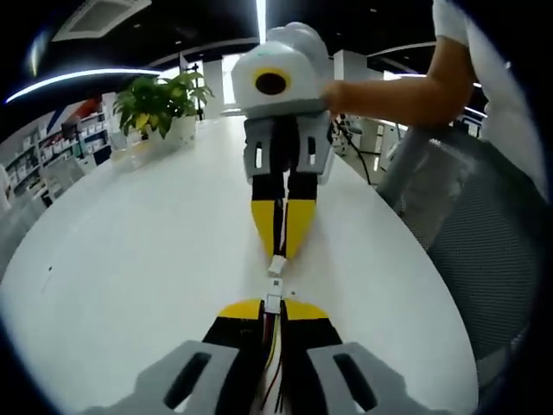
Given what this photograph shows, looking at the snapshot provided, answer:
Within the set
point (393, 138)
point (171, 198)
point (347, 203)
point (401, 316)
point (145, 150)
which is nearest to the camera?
point (401, 316)

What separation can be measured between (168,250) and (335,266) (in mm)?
188

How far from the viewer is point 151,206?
0.269 m

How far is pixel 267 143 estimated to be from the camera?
15.8 centimetres

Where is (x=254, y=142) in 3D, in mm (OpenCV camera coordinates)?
(-18, -68, 162)

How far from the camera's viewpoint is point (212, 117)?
4.604 meters

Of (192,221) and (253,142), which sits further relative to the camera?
(192,221)

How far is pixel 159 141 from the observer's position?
508mm

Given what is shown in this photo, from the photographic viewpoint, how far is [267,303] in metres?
0.121

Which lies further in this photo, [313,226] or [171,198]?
[171,198]

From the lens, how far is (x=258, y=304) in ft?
0.324

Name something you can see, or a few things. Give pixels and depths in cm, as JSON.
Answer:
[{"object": "white table", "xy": [130, 251], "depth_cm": 18.2}, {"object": "mating white connector", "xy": [276, 265], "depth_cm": 14.1}, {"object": "small white connector", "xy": [273, 302], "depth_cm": 12.2}]

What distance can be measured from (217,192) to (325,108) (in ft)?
0.711

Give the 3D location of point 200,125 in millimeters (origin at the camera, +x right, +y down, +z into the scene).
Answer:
(-536, -654, 1154)

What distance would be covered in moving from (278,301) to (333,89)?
24.5 centimetres

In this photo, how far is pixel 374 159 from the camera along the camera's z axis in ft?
9.740

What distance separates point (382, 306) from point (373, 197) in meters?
0.201

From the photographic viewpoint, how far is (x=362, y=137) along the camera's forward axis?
121.47 inches
